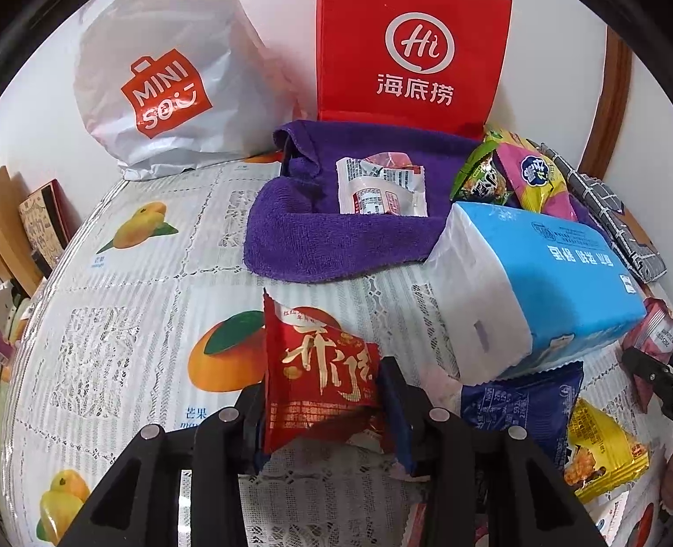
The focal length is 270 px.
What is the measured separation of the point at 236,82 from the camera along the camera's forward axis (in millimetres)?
207

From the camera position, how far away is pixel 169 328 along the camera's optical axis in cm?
13.1

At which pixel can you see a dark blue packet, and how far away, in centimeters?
[523, 408], 6.6 centimeters

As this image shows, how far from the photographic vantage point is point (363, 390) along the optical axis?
0.296 ft

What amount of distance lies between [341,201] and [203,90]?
0.625 feet

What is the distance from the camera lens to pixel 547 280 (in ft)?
0.295

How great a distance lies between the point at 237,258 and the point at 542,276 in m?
0.173

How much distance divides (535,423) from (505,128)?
1.811 ft

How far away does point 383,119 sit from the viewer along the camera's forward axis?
289 millimetres

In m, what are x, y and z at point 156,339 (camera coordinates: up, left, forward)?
(-0.035, 0.102, 0.125)

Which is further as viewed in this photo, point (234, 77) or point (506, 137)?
point (506, 137)

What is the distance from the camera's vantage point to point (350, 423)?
0.088m

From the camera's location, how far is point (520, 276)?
91mm

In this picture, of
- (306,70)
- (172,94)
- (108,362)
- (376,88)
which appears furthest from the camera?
(306,70)

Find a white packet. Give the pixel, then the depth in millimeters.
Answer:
[382,188], 179 millimeters

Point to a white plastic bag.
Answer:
(163, 87)

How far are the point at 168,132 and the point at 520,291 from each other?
0.329m

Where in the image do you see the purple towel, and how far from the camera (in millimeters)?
[303,245], 144 millimeters

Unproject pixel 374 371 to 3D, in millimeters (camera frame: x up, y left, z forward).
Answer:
(-39, -15, 102)

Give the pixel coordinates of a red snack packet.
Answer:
[321, 368]

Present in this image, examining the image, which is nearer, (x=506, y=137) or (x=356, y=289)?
(x=356, y=289)

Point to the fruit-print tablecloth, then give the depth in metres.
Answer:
(132, 307), 0.138 metres

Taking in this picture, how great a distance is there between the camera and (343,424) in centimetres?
8.7
